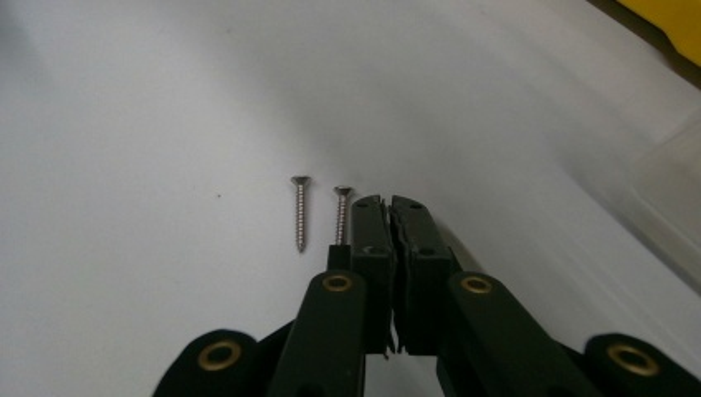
Work out whether the surface at (x=111, y=65) or the surface at (x=579, y=359) is the more distant one.
A. the surface at (x=111, y=65) B. the surface at (x=579, y=359)
Answer: A.
the depth at the surface at (x=470, y=316)?
A. 60 mm B. 41 mm
Answer: A.
In this image, is the surface at (x=577, y=65) over 83 mm away from the camera?
A. No B. Yes
Answer: B.
distance camera the surface at (x=453, y=119)
A. 129 mm B. 224 mm
Answer: A.
For this image, determine the depth of the surface at (x=404, y=19).
A. 146 mm B. 103 mm C. 207 mm
Answer: A.
How far would I have to move to get from the surface at (x=579, y=359) to the surface at (x=400, y=194) in a straight line?
A. 197 mm B. 327 mm C. 119 mm D. 72 mm
Answer: D.
what depth is the surface at (x=400, y=194) at
A. 240 mm B. 170 mm C. 120 mm
Answer: C.
